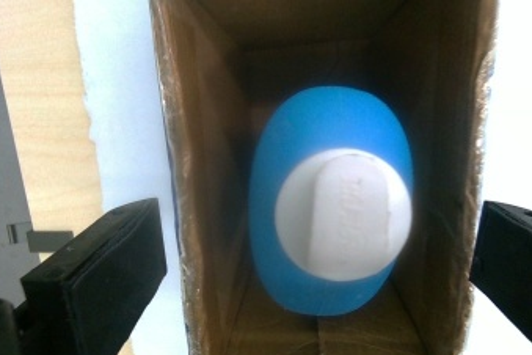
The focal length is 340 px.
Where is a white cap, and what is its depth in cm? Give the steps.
Location: (344, 204)
Endpoints: (275, 215), (410, 215)
Span in pixels = 410 - 275 = 135 px
Actual span ≈ 3.1 cm
Distance = focal length * actual span / span in pixels = 340 * 3.1 / 135 = 7.8 cm
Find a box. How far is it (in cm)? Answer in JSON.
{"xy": [424, 79], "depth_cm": 13.6}
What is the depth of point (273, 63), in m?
0.255
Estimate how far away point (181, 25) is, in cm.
11.0
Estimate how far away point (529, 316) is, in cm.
7.3
